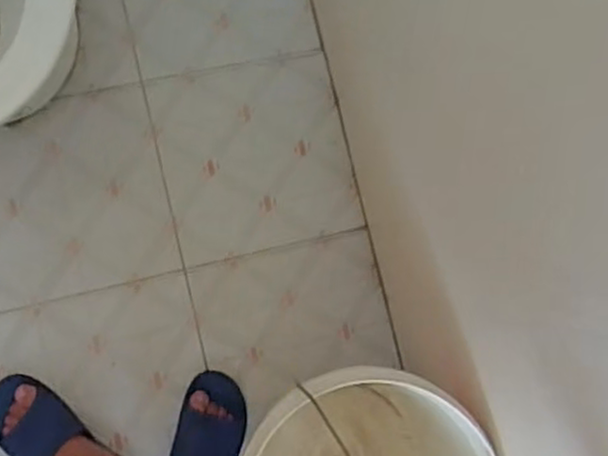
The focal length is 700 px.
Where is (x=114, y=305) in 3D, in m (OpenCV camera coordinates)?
(-0.288, 0.118, 1.074)

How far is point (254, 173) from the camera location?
1.117 metres

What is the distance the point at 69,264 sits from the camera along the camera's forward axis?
1.070 metres

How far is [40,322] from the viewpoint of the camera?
1.050 meters

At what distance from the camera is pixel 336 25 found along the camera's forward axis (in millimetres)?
1124

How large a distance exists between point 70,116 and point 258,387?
51.0 centimetres

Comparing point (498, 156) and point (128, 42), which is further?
point (128, 42)

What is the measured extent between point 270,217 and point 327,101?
212 millimetres

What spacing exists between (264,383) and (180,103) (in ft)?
1.501

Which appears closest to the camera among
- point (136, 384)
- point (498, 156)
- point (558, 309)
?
point (558, 309)

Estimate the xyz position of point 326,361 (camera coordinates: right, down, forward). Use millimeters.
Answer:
(35, 207, 1099)

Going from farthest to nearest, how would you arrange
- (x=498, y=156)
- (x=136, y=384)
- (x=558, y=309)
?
(x=136, y=384) → (x=498, y=156) → (x=558, y=309)

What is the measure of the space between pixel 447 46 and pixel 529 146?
0.198 meters

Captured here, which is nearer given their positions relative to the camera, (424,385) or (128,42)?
(424,385)

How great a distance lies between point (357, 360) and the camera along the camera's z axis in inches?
43.36

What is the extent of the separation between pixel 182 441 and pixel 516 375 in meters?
0.522

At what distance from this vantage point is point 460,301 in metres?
0.837

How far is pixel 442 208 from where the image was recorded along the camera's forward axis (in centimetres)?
86.9

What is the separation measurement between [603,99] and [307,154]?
23.13 inches

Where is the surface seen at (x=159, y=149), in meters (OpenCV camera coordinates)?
(-0.226, -0.123, 1.101)

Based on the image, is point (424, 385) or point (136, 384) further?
point (136, 384)

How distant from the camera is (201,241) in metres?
1.098

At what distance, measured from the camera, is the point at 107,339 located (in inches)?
42.07
